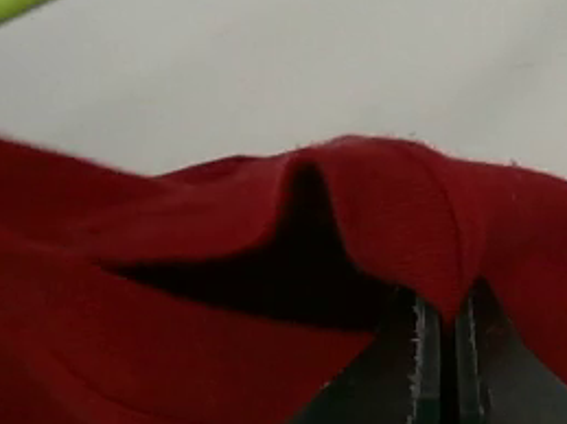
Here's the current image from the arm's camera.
Along the camera's viewing axis, the spot at (152,110) is 0.428 metres out.
Along the camera's viewing axis, the spot at (311,134) is 0.403 metres out.
Along the camera's viewing axis, the spot at (432,302) is 0.125 metres out.
Along the camera's viewing axis, the spot at (252,108) is 0.419 metres out.
Along the camera's viewing axis, the spot at (327,1) is 0.455 metres out.
Along the camera's viewing axis, the spot at (449,16) is 0.434 metres out.
The camera is separated from the spot at (40,125) by 0.436 metres.
